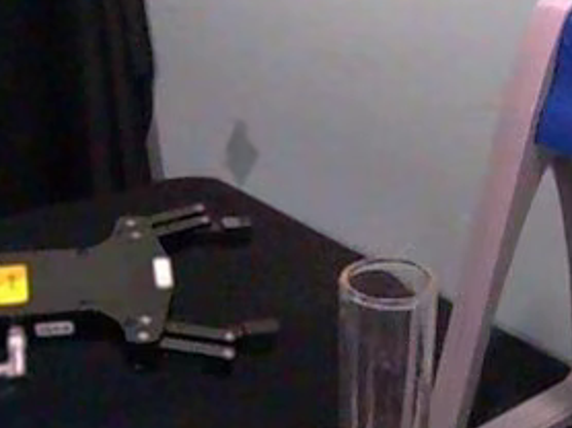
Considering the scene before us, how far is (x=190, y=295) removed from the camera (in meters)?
0.69

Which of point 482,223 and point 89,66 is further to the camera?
point 89,66

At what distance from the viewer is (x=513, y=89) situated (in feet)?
1.31

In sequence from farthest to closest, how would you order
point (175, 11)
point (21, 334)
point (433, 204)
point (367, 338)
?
point (175, 11) → point (433, 204) → point (21, 334) → point (367, 338)

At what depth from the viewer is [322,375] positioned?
569 mm

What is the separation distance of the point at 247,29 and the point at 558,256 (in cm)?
40.6

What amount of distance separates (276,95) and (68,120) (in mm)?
329

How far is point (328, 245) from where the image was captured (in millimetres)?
769

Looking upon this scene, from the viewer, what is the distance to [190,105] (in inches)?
37.68

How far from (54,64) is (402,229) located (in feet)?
1.68

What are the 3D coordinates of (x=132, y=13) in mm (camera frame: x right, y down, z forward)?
(-180, -238, 974)

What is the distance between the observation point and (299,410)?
0.53 metres

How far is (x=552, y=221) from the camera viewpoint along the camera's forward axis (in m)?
0.56

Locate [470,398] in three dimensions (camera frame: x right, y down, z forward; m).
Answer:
(0.100, 0.100, 0.434)

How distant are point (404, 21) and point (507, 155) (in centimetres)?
26.0

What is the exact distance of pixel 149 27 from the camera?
3.242 ft

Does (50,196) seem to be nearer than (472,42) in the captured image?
No

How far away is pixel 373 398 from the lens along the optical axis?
13.2 cm

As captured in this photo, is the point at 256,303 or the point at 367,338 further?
the point at 256,303

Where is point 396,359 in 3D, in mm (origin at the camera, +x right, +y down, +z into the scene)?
(18, 23, 129)

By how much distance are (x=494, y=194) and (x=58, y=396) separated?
1.070ft

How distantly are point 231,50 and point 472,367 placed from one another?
0.52m

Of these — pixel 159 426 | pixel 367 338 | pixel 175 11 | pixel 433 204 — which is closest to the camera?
pixel 367 338
